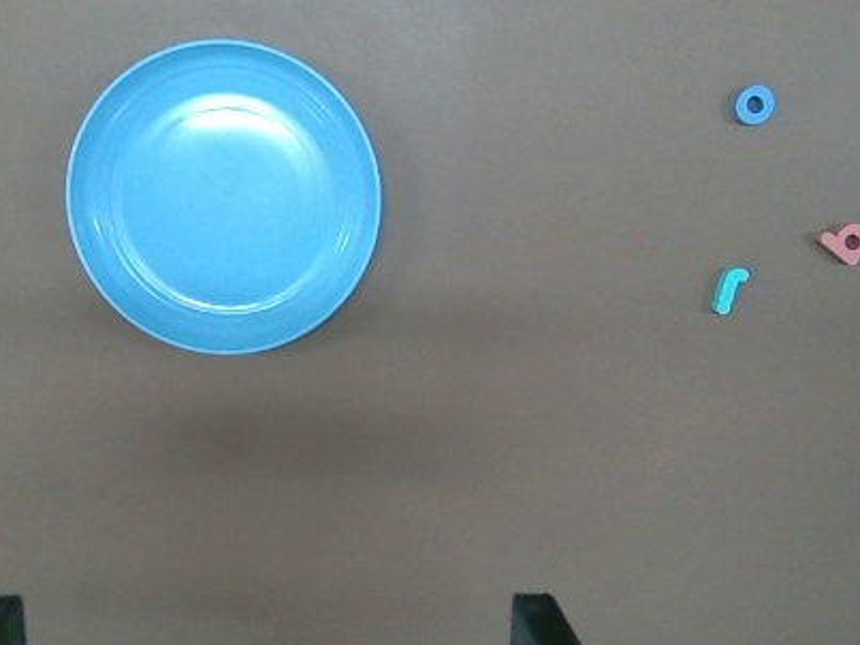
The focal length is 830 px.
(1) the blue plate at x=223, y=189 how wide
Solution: 19.5 cm
